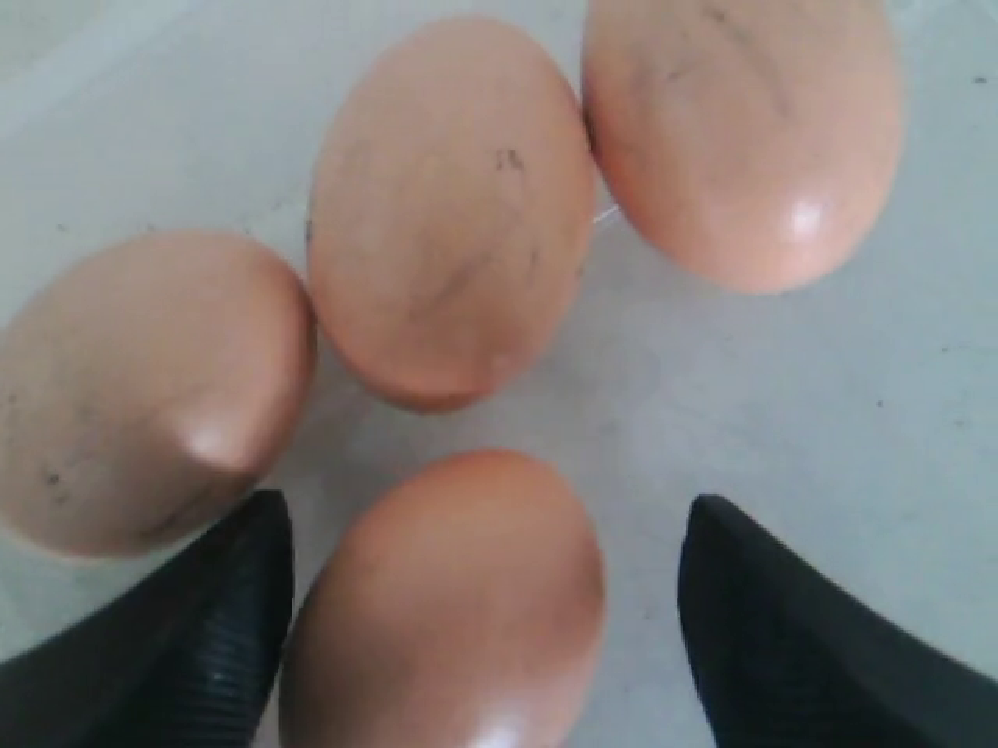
In the eye-in-hand camera, the up/down gap between the gripper's aim and the egg @ (158, 366) is 34 mm up.
With respect to the gripper tips, the lateral displacement of the egg @ (158, 366) is 43 mm left.
Judging by eye, the egg @ (158, 366) is 100 mm from the camera.
